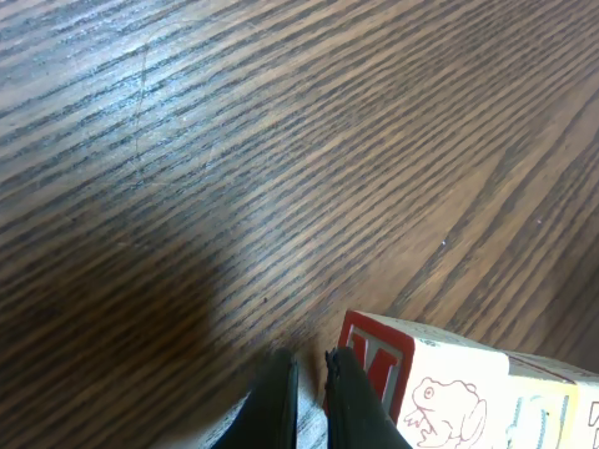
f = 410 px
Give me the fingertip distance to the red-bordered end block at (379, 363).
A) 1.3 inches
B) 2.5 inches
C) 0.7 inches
C
